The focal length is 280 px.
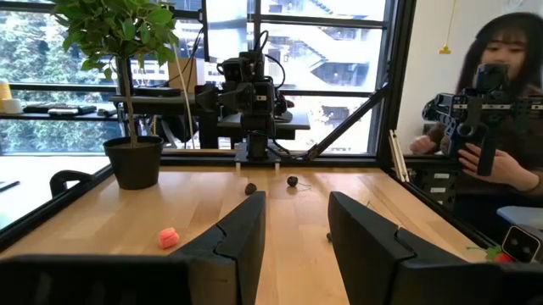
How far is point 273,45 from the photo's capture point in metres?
3.239

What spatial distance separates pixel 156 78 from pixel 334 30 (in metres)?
2.633

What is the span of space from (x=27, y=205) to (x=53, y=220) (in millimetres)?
2385

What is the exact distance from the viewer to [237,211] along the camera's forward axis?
84 millimetres

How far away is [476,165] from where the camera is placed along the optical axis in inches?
29.25

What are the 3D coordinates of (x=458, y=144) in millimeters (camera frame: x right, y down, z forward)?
(531, -31, 784)

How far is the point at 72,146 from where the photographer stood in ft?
10.677

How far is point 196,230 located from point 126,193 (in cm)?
22.3

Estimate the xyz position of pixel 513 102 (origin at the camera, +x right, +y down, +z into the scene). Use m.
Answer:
(0.546, -0.120, 0.619)

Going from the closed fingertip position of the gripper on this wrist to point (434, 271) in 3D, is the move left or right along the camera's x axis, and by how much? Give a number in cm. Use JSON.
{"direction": "right", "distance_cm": 1.8}

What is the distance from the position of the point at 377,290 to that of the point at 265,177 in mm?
627

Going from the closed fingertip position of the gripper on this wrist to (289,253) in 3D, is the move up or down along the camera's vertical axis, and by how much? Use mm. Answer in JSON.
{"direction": "down", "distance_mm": 124}

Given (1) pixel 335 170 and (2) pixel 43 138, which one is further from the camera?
(2) pixel 43 138

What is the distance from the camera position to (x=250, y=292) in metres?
0.073

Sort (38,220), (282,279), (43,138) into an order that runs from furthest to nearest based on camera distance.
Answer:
1. (43,138)
2. (38,220)
3. (282,279)

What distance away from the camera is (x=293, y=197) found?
0.580 meters

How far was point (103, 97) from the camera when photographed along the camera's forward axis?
10.105ft

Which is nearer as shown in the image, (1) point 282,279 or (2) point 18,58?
(1) point 282,279

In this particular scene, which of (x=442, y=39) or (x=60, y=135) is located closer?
(x=442, y=39)

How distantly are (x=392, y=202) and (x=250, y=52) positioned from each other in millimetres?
452

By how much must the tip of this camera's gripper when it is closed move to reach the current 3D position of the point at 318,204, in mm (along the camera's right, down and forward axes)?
(79, 80, 444)

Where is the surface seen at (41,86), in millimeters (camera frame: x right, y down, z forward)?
(-2594, -766, 3037)

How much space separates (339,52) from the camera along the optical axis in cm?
328.7

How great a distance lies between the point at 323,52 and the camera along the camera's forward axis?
327.7 cm

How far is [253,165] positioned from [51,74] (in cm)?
344.3

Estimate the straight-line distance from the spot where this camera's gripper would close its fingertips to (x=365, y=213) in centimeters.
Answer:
3.2

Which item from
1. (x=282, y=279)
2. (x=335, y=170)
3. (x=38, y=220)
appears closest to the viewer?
(x=282, y=279)
